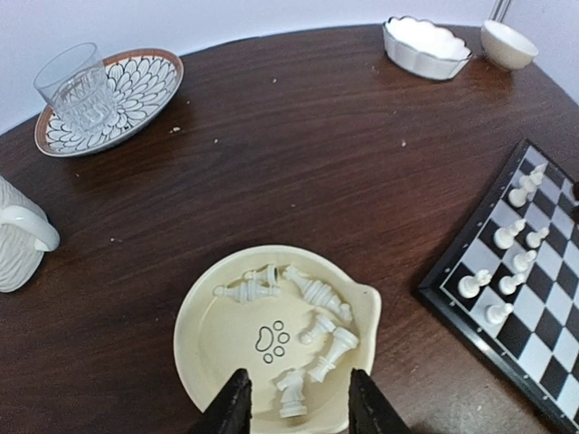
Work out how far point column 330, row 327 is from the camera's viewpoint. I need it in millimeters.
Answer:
Roughly 195 mm
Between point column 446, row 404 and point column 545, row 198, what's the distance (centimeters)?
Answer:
Roughly 24.9 cm
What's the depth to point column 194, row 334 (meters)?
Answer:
Roughly 0.194 m
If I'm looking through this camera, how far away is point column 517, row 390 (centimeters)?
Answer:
Roughly 18.6 cm
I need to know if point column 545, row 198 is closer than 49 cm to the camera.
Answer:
Yes
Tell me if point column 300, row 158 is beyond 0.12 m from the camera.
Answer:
Yes
